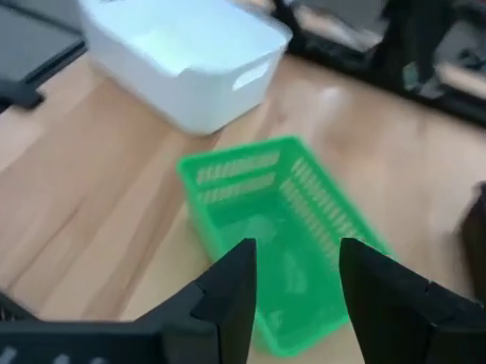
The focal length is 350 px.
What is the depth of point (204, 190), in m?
0.27
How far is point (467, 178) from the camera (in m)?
0.40
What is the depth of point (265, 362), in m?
0.22
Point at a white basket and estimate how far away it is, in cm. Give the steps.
Pixel: (191, 52)
Edges: (102, 67), (275, 67)
Span in pixels = 275 - 102 = 173 px
True span ≈ 18.0 cm
Depth = focal length * true span / span in pixels = 350 * 18.0 / 173 = 36.4 cm
